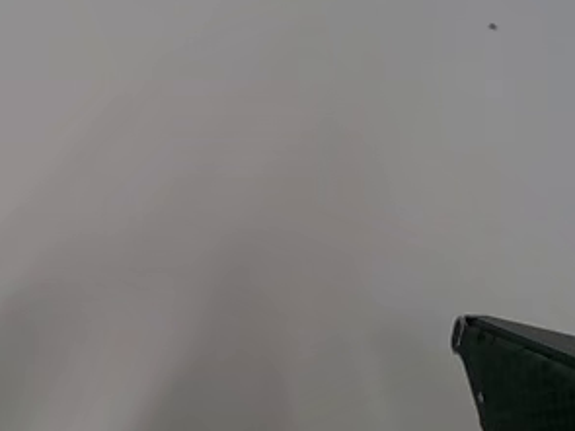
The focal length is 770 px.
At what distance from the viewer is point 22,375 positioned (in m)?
0.128

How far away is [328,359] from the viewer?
143 mm

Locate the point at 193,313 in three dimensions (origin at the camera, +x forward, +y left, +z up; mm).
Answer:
(146, 18, -19)

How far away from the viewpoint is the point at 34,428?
0.120 metres

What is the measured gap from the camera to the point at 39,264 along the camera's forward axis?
0.149 m

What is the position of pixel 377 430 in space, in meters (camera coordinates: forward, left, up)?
(0.132, -0.015, -0.036)

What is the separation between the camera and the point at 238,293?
15.3cm

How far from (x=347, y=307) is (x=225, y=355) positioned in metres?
0.028

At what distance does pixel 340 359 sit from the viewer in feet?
0.470

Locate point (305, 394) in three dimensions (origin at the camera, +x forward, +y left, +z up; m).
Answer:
(0.136, -0.003, -0.032)

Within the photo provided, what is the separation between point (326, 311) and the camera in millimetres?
152

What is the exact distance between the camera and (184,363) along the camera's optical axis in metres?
0.137

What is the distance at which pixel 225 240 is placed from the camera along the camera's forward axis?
164 millimetres
